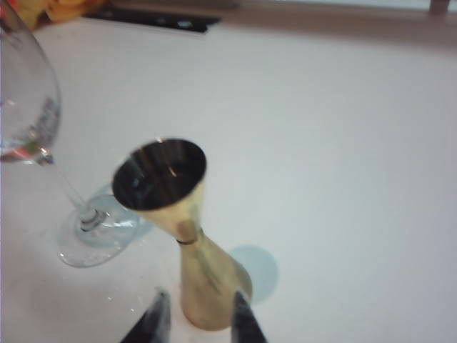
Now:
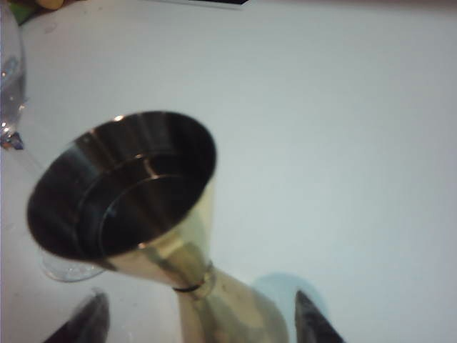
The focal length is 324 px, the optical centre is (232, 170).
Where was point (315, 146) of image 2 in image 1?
[270, 156]
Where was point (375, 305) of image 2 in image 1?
[310, 260]
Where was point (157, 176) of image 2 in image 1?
[174, 174]
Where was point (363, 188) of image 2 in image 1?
[304, 184]
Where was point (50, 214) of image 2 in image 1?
[126, 191]
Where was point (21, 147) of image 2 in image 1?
[53, 163]
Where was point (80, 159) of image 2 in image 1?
[135, 162]
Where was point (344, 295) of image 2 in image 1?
[290, 255]
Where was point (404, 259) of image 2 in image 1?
[329, 229]
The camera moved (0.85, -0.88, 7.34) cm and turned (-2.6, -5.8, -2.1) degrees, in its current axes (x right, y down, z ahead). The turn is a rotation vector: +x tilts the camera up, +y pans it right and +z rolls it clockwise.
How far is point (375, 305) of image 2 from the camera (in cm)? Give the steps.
Same point in image 1: (310, 260)
Lens distortion: small
Corrected for the turn = (310, 260) rotated by (2.6, 5.8, 2.1) degrees = (341, 250)
Disparity in y = 250 − 305 = -55 px
Pixels from centre = 250 − 170 = 80 px
Depth = (focal length × move down − pixels from centre × move ahead) / disparity = (324 × (-0.88) − 80 × 7.34) / (-55) = (-285.12 − 587.2) / (-55) = -872.32 / (-55) = 15.9 cm
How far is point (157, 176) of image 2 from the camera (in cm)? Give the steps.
Same point in image 1: (174, 174)
Lens distortion: small
Corrected for the turn = (174, 174) rotated by (2.6, 5.8, 2.1) degrees = (207, 158)
Disparity in x = 207 − 157 = 50 px
Pixels from centre = 207 − 232 = -25 px
Depth = (focal length × move right − pixels from centre × move ahead) / disparity = (324 × 0.85 − (-25) × 7.34) / 50 = (275.4 − (-183.5)) / 50 = 458.9 / 50 = 9.2 cm
